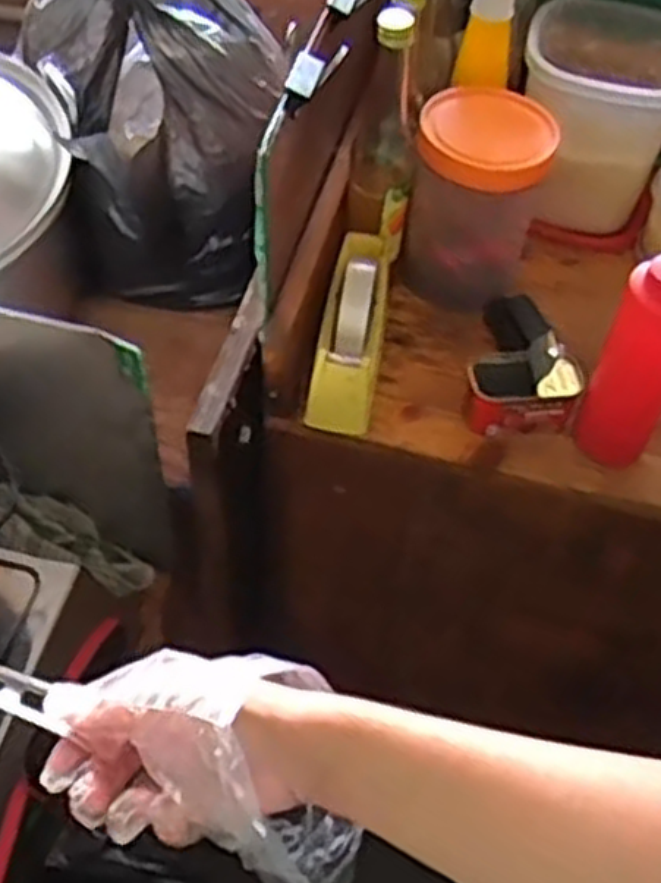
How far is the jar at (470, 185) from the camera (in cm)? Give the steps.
Edges: (502, 89), (433, 302)
Real size ~ 21.6 cm
Size in the image = sqrt((502 - 433)**2 + (302 - 89)**2) = 224 px
Focal length ~ 1020 px
Distance = focal length * real size / size in the image = 1020 * 21.6 / 224 = 98.4 cm
